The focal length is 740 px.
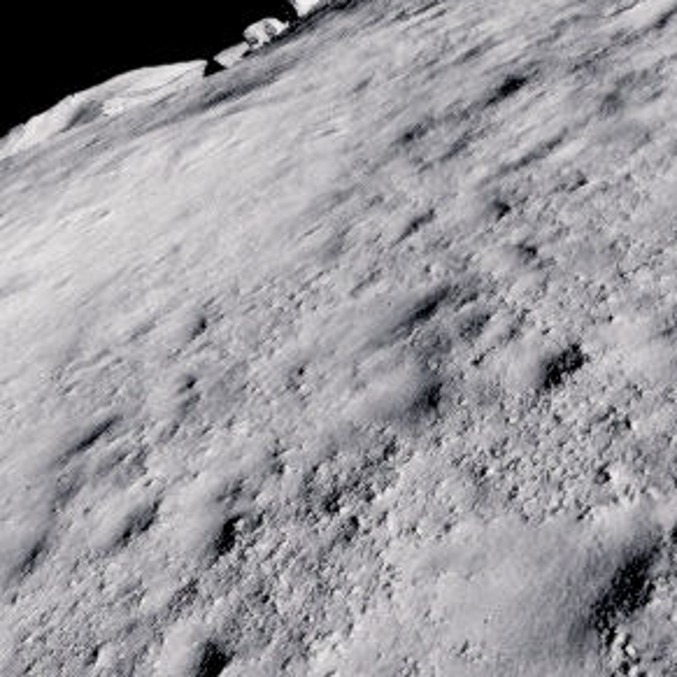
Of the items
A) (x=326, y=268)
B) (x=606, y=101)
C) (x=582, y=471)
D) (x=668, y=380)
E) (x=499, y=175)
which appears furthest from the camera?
(x=606, y=101)

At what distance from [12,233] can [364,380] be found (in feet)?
33.8

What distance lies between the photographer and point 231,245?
12.0 metres

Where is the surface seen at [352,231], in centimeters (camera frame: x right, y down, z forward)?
(11, -148, 1101)

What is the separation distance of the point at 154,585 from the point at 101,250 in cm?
858

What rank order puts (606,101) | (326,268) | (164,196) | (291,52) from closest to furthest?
(326,268) → (606,101) → (164,196) → (291,52)

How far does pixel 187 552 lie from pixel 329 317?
12.2 ft

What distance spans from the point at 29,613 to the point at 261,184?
30.6 feet

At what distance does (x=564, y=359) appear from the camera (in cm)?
708

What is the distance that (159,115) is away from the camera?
30425mm

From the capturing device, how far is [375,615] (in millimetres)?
5169

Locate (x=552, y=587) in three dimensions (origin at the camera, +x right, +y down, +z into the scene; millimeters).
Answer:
(1347, 1630, 4998)

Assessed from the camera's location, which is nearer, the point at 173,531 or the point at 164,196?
the point at 173,531

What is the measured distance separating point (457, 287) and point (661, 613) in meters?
4.71

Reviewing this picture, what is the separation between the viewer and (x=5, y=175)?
3269cm

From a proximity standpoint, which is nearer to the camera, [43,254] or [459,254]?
[459,254]

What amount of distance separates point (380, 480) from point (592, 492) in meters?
1.62

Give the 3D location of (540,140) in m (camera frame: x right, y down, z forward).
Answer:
(2.77, -2.77, 11.81)

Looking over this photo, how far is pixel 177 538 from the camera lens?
6483 mm

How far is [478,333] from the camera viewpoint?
25.7 ft

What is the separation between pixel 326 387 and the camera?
7.85m

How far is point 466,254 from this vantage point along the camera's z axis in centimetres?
940

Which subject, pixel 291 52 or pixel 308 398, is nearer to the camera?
pixel 308 398
